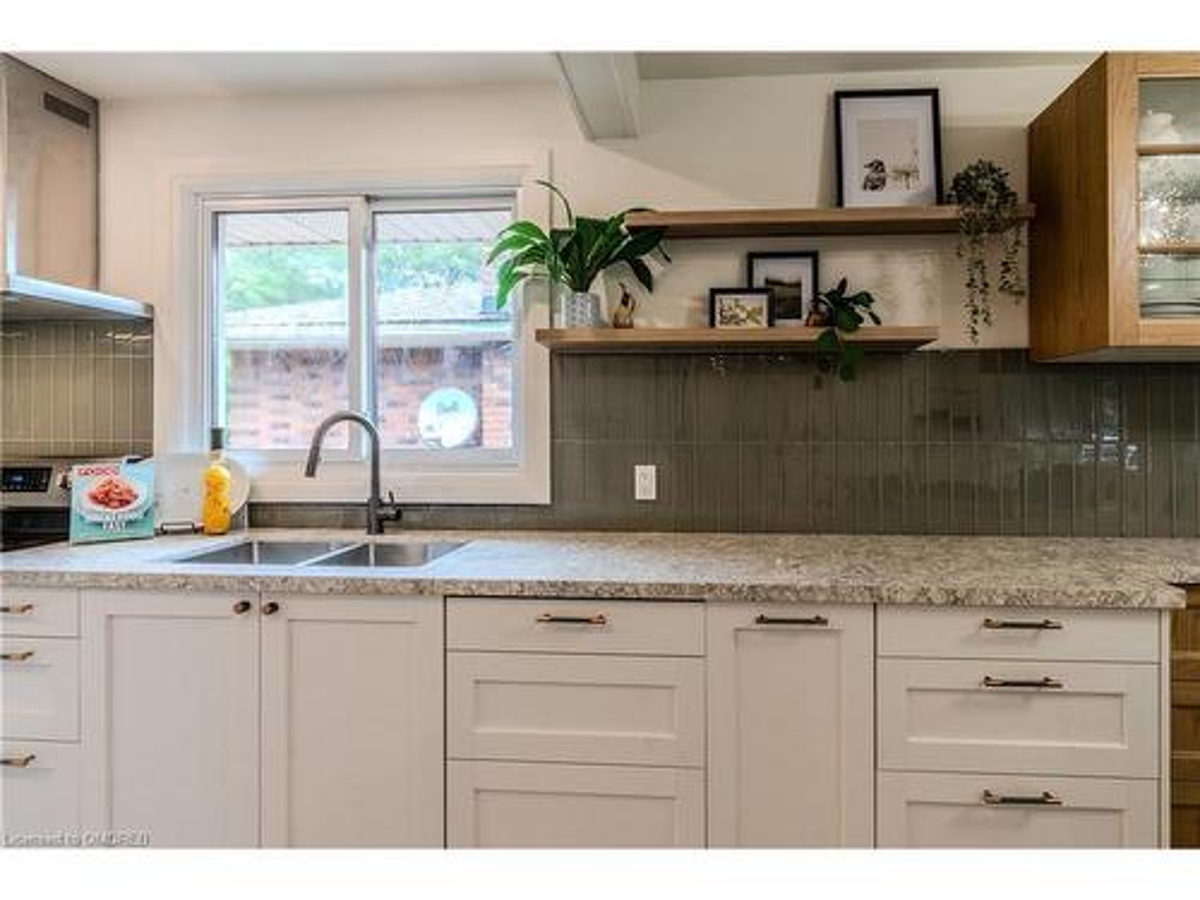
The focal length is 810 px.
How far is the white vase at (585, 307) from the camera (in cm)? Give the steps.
Edge pixels: (560, 310), (605, 310)
Real size ≈ 12.5 cm
Size in pixels = 605 - 560 = 45 px
Depth = focal length * real size / size in pixels = 810 * 12.5 / 45 = 225.0 cm
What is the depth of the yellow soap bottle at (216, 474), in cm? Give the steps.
Edge pixels: (216, 426), (216, 535)
Real size ≈ 32.3 cm
Size in pixels = 535 - 426 = 109 px
Depth = focal length * real size / size in pixels = 810 * 32.3 / 109 = 240.0 cm
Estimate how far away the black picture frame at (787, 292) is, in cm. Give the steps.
Edge pixels: (783, 251), (783, 324)
Real size ≈ 21.1 cm
Size in pixels = 324 - 251 = 73 px
Depth = focal length * real size / size in pixels = 810 * 21.1 / 73 = 234.1 cm
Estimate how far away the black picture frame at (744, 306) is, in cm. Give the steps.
Edge pixels: (708, 308), (772, 308)
Real size ≈ 18.4 cm
Size in pixels = 772 - 708 = 64 px
Depth = focal length * real size / size in pixels = 810 * 18.4 / 64 = 232.9 cm
